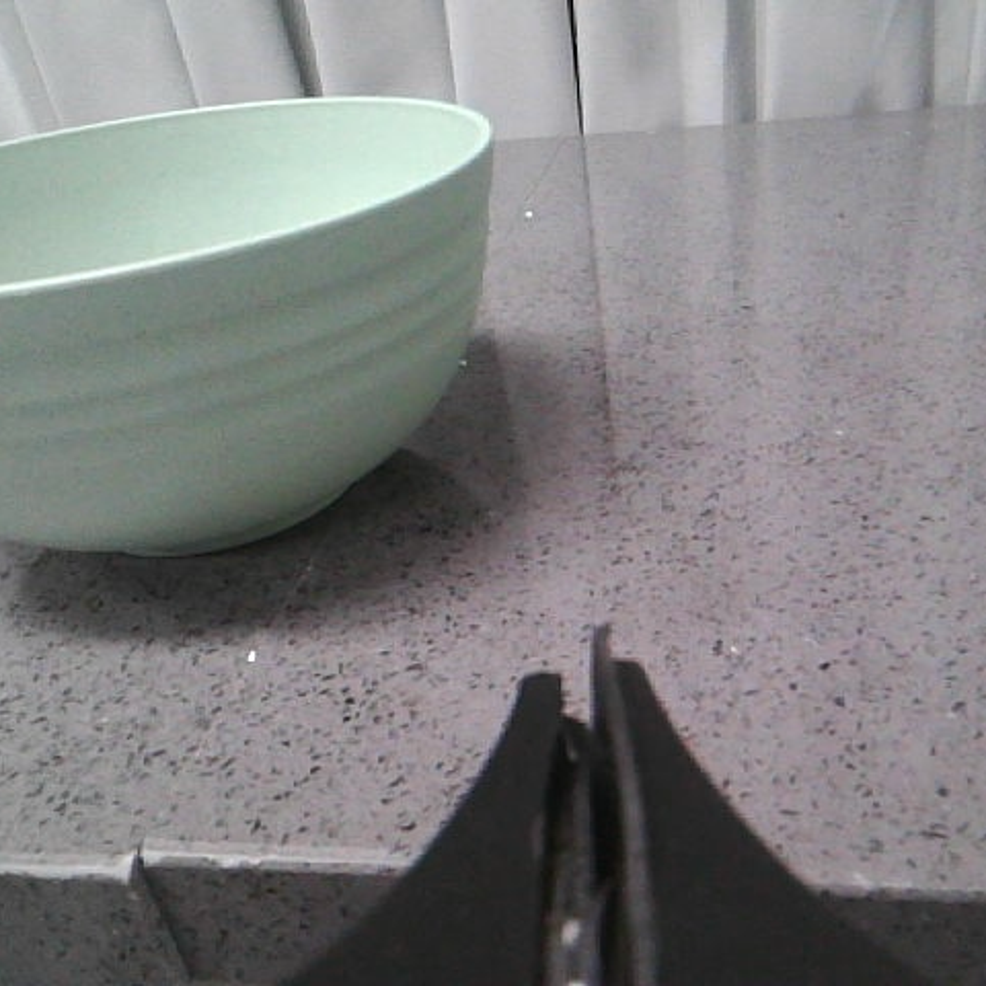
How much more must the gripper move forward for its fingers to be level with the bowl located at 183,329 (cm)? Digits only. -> 10.4
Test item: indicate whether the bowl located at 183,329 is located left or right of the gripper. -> left
